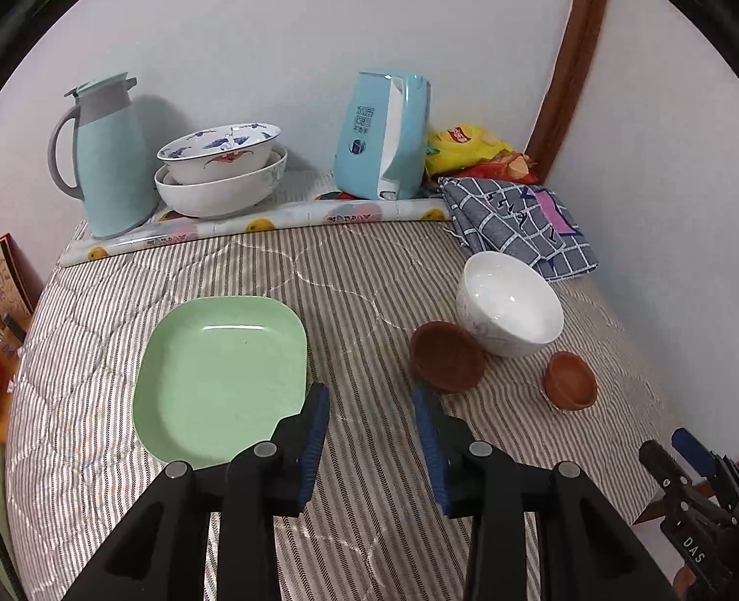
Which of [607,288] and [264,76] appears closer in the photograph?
[264,76]

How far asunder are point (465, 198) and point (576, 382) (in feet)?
0.919

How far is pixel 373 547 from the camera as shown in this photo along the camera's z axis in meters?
0.164

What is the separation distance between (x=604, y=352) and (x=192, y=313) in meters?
0.509

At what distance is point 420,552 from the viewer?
0.539 feet

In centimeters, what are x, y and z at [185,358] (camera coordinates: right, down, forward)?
(-16.0, 4.8, 22.5)

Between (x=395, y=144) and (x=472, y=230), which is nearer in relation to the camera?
(x=395, y=144)

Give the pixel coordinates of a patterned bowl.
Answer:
(219, 150)

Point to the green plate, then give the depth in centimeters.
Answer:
[219,371], 22.5 centimeters

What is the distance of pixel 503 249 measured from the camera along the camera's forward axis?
35.9 cm

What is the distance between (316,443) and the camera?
84 millimetres

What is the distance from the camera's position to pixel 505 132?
0.572 m

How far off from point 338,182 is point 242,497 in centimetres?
46.4

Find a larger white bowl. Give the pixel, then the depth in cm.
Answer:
(224,189), 30.8 cm

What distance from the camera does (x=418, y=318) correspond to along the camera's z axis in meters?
0.314

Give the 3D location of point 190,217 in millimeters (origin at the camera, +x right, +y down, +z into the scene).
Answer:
(-254, -121, 364)

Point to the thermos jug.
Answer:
(107,155)

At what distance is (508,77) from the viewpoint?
46.1 centimetres

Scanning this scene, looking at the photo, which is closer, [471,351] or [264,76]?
[471,351]

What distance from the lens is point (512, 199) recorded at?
42.6 cm

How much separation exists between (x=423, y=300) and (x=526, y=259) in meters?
0.147
